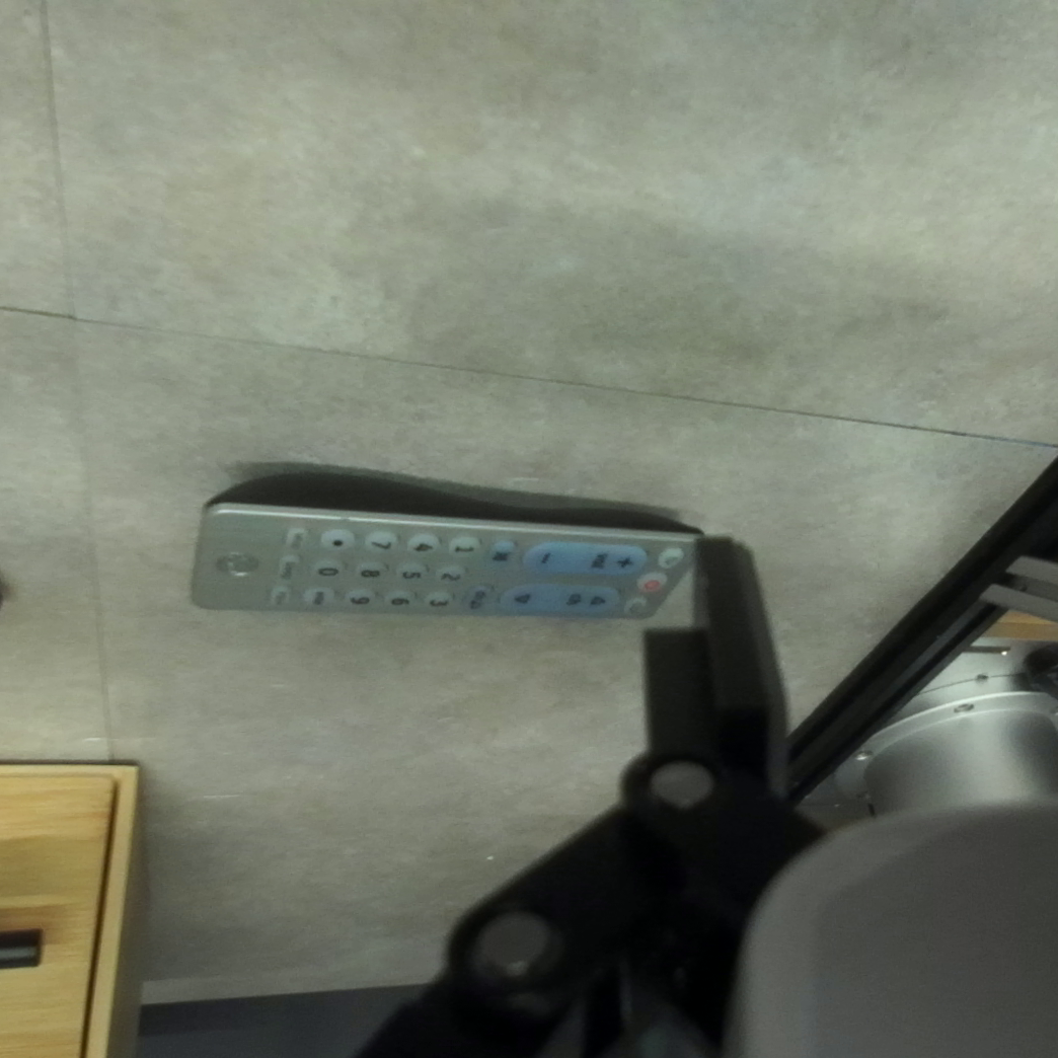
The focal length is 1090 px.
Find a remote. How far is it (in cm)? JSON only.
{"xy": [322, 541], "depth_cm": 30.3}
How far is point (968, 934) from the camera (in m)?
0.076
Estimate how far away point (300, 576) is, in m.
0.313
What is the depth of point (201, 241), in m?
0.248
